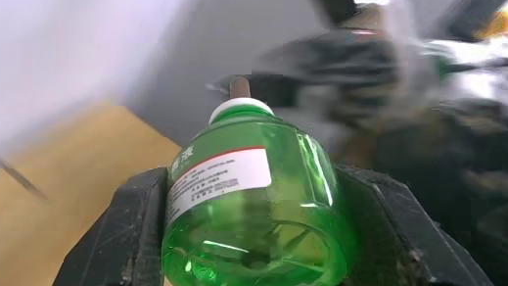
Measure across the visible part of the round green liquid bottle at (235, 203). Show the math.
Physical span ≈ 3.6 cm
Opposite edges: (169, 197), (345, 213)
Apparent span = √((345 - 169)² + (213 - 197)²) = 177 px
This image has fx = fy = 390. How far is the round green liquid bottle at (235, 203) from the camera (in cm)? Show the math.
Depth = focal length · physical span / apparent span = 390 · 3.6 / 177 = 7.9 cm
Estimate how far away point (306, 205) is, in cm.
7.2
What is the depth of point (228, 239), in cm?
7.5
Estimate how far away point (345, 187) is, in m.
0.085
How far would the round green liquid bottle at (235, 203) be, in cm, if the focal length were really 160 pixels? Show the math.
Depth = focal length · physical span / apparent span = 160 · 3.6 / 177 = 3.3 cm
